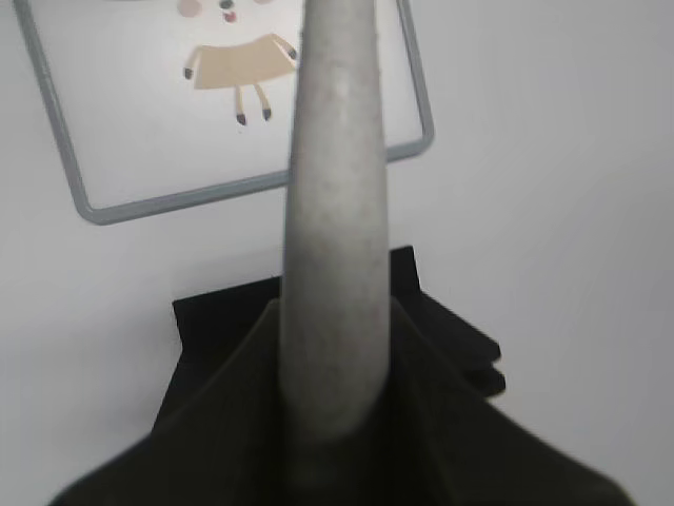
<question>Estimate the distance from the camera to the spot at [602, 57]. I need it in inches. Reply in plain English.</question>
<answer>Judging by eye, the spot at [602, 57] is 13.8 in from the camera.</answer>
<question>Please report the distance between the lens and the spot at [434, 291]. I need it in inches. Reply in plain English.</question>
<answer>The spot at [434, 291] sits 13.9 in from the camera.</answer>
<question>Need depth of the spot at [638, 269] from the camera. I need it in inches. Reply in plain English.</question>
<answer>The spot at [638, 269] has a depth from the camera of 14.7 in.</answer>
